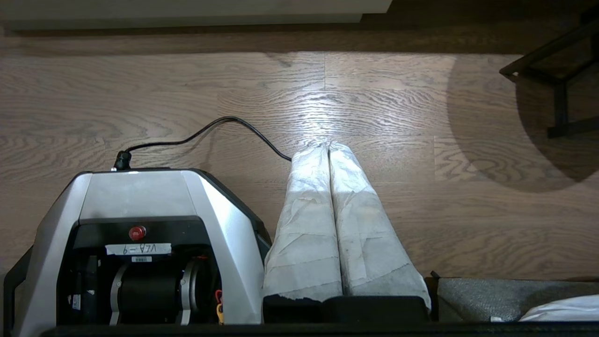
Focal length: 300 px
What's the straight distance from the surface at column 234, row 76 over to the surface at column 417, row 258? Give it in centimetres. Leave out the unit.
71.2
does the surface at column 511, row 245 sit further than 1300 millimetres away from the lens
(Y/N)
N
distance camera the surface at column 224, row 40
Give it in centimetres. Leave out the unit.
84.7
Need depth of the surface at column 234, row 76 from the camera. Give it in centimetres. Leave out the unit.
84.3
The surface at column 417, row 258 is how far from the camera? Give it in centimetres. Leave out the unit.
80.9
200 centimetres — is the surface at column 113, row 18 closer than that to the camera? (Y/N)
Y
